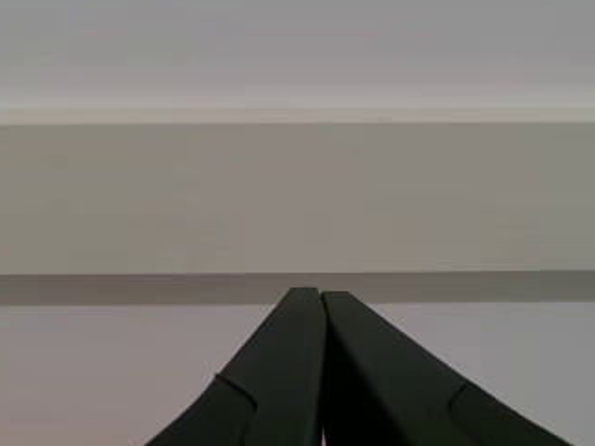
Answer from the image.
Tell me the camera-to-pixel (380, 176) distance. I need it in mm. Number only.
396

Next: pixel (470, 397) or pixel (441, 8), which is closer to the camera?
pixel (470, 397)

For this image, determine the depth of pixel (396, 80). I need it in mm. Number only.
395

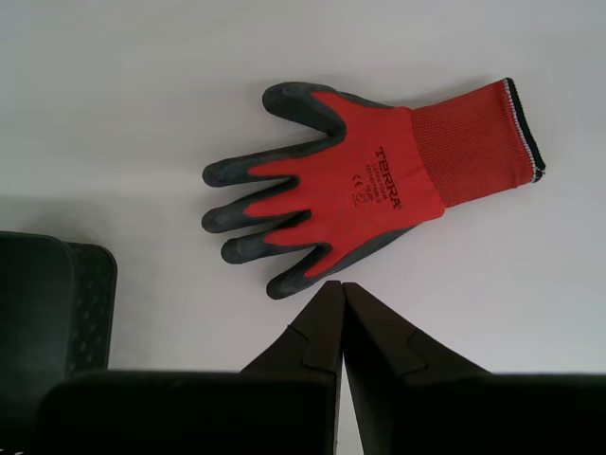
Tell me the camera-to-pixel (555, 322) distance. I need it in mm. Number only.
282

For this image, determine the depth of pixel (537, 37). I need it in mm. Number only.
289

